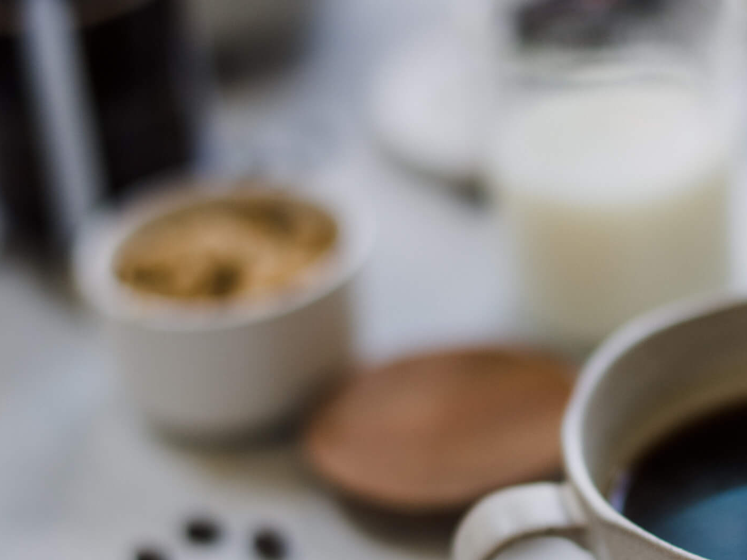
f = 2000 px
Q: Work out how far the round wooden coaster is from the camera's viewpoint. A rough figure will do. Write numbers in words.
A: fifty centimetres
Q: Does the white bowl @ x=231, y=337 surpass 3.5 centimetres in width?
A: yep
